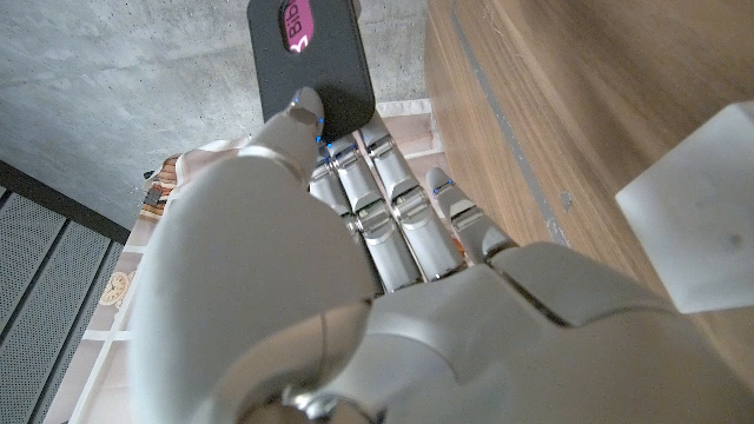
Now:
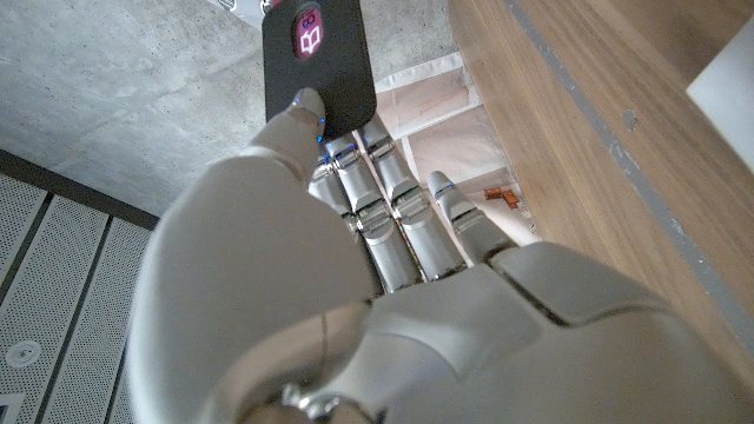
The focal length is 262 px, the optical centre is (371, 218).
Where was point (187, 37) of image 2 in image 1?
[148, 15]
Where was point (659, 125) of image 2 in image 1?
[589, 212]
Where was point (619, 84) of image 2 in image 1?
[559, 166]
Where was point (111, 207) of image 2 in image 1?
[12, 180]
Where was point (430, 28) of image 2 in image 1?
[406, 71]
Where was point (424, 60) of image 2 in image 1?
[397, 99]
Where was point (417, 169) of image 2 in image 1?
hidden
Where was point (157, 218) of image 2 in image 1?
[74, 202]
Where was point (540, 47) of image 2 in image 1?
[497, 115]
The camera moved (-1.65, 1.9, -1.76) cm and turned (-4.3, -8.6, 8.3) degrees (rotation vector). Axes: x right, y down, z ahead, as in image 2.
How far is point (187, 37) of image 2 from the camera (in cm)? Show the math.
In image 1: (148, 15)
Lens distortion: small, but non-square pixels can throw off triangulation
Depth by eye ≈ 69.8 cm
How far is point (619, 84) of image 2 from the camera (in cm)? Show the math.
In image 1: (559, 166)
Lens distortion: small, but non-square pixels can throw off triangulation
Depth by eye ≈ 23.3 cm
